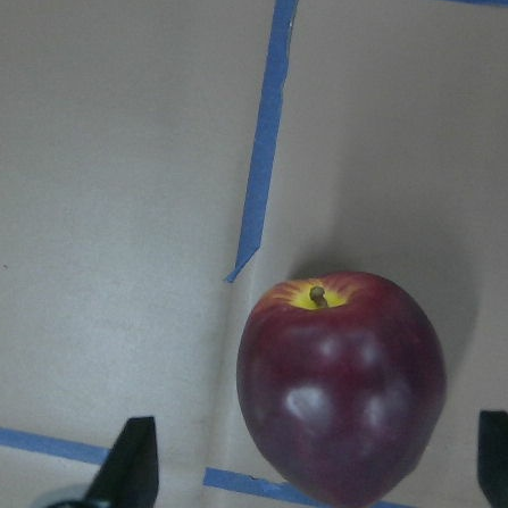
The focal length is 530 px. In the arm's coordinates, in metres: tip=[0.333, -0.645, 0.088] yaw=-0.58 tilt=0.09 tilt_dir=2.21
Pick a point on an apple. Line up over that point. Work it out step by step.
Apple: at (340, 383)
Going straight down, the gripper lands at: (315, 392)
Offset right in the picture ≈ 0.009 m
Offset up in the picture ≈ 0.003 m
Picture right, in the arm's axes = (cos(yaw), sin(yaw)) = (cos(-0.58), sin(-0.58)) = (0.836, -0.548)
Picture up, in the arm's axes = (-sin(yaw), cos(yaw)) = (0.548, 0.836)
Move = offset right × picture right + offset up × picture up = 0.009 × (0.836, -0.548) + 0.003 × (0.548, 0.836) = (0.009, -0.002) m
Goal = tip + move = (0.333, -0.645) + (0.009, -0.002) = (0.342, -0.647) m
Distance to move = √(0.009² + (-0.002)²) = 0.009 m
Lined up already (within 0.02 m)? 0.009 < 0.02, so yes
